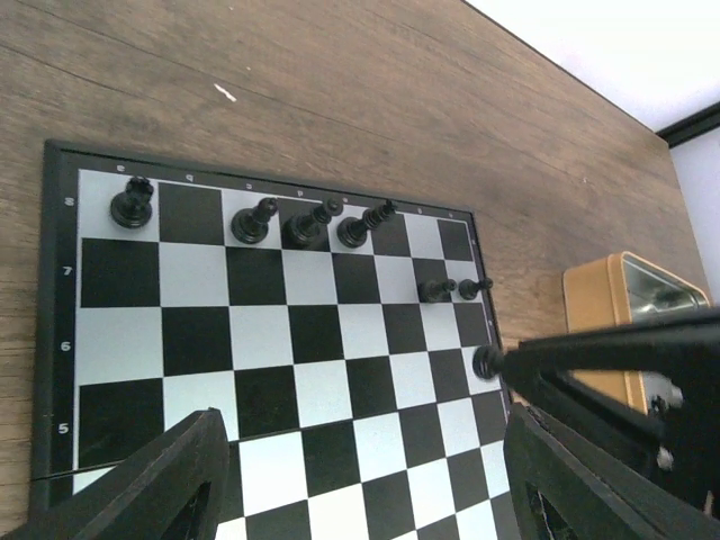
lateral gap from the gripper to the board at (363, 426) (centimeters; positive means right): -0.1
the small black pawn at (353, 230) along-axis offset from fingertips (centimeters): 17.7
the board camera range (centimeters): 24.2
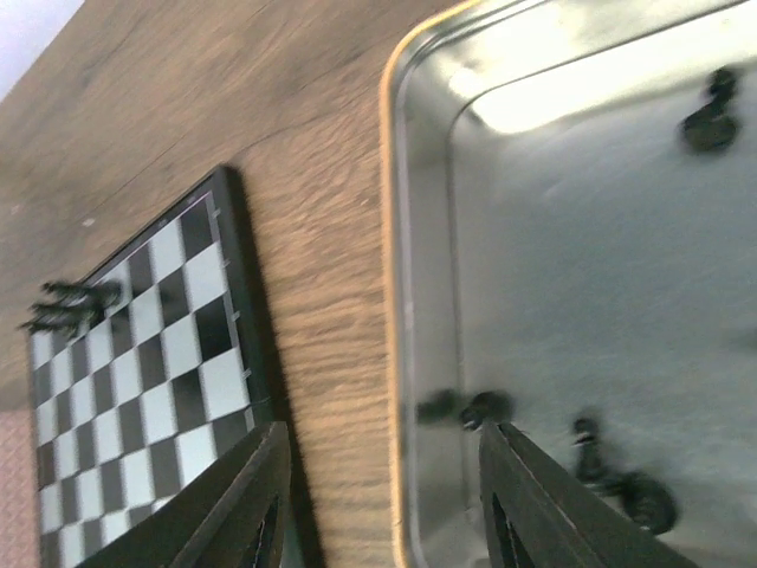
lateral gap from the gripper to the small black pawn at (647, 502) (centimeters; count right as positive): 8.1
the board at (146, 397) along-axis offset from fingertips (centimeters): 15.8
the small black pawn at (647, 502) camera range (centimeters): 13.9
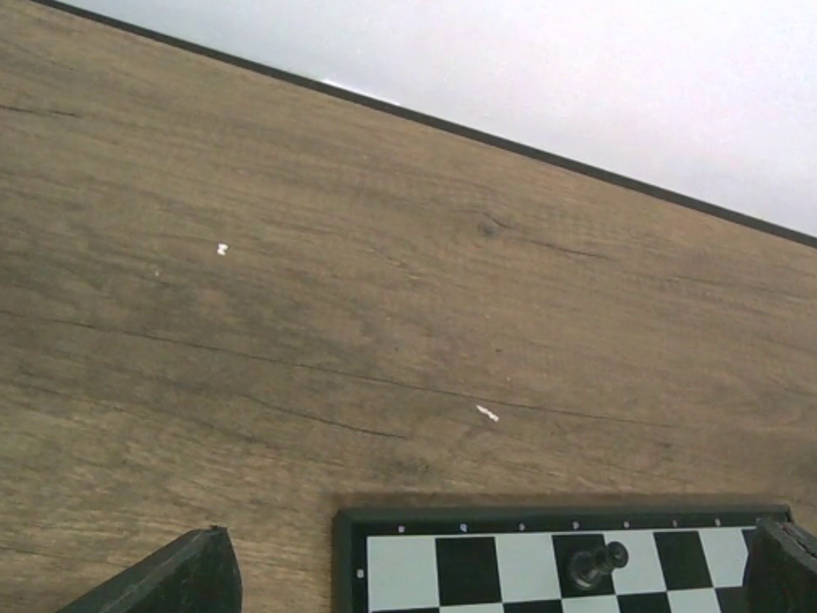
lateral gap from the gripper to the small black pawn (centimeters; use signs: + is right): 5.2
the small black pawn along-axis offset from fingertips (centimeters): 17.6
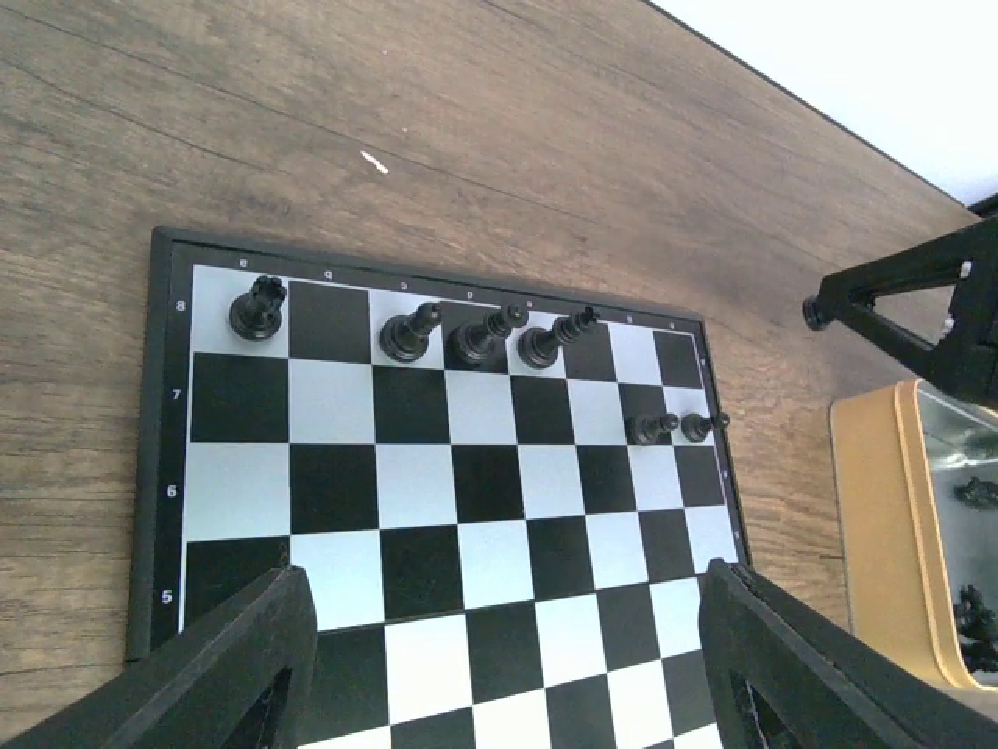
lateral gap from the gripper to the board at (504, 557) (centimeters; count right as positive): -0.1
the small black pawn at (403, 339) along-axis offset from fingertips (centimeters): 15.1
